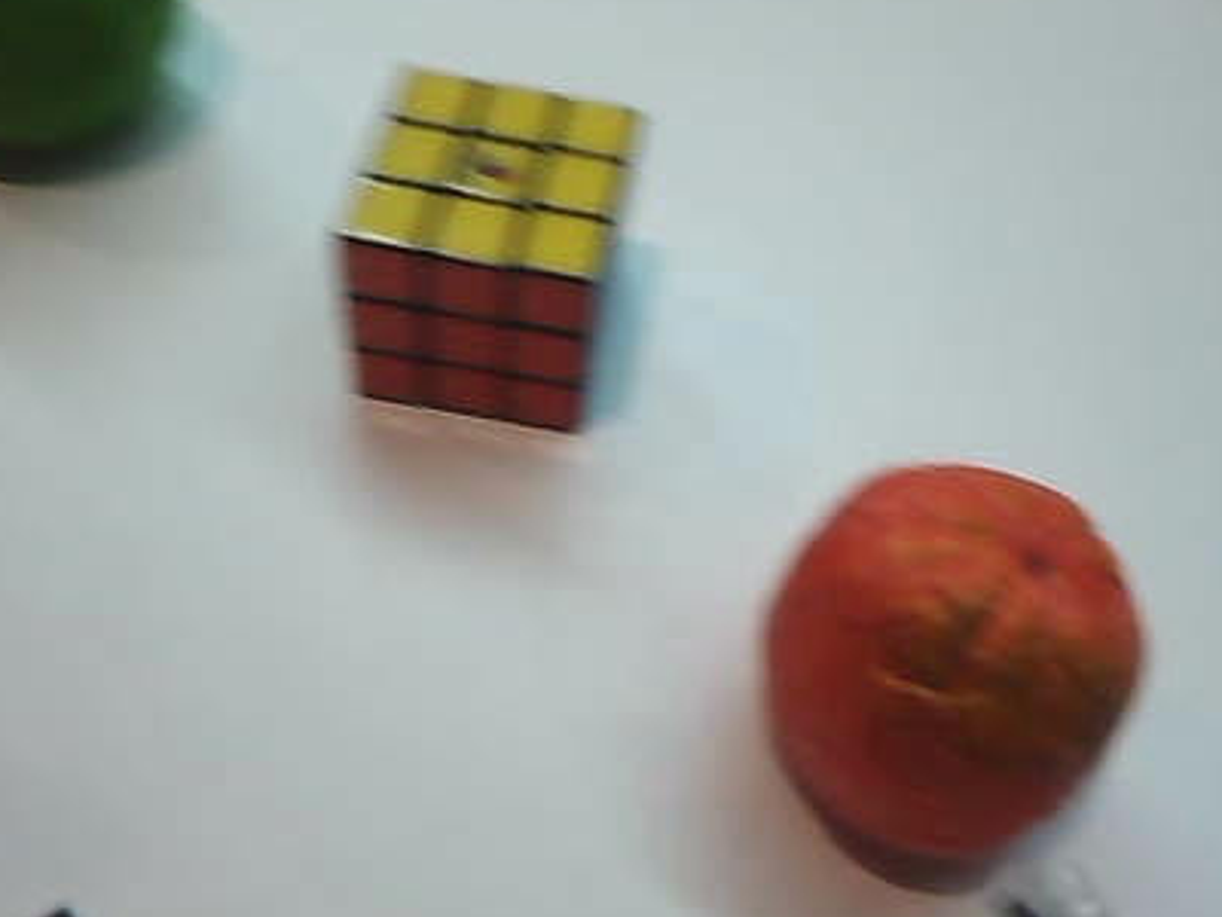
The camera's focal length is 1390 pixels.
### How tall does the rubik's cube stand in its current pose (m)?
0.061 m

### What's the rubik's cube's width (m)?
0.061 m

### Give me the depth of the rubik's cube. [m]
0.318 m

